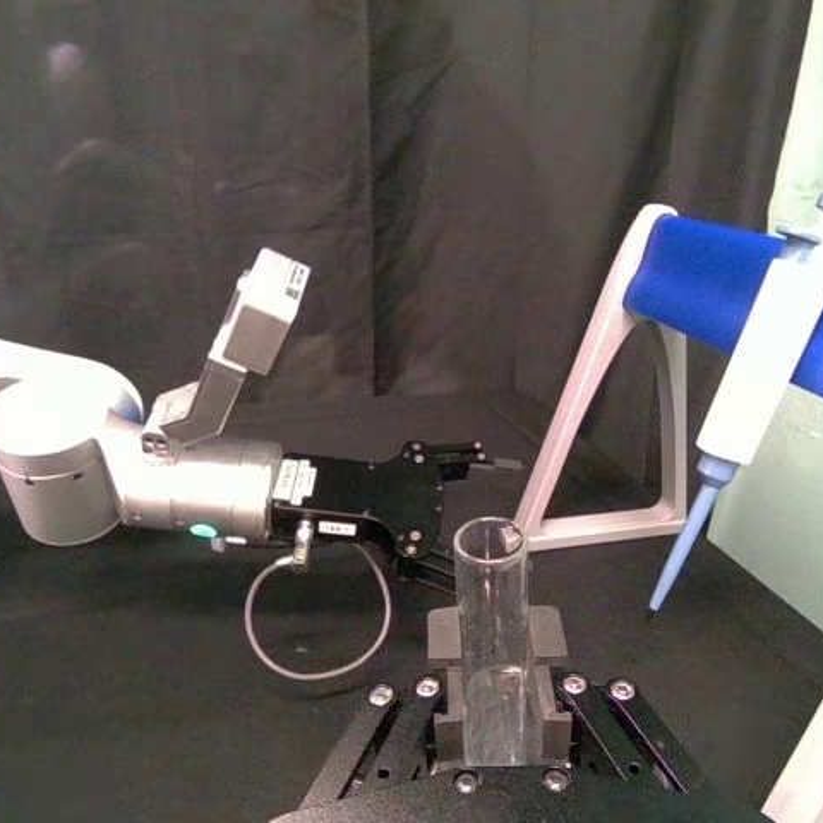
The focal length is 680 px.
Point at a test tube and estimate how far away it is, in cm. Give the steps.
Location: (503, 732)
Edge pixels: (462, 643), (529, 640)
Span in pixels = √((529 - 462)² + (643 - 640)²) = 67 px
Actual span ≈ 1.4 cm
Depth = focal length · actual span / span in pixels = 680 · 1.4 / 67 = 14.2 cm
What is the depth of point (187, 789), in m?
0.336
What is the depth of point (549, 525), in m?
0.575
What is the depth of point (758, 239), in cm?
38.7
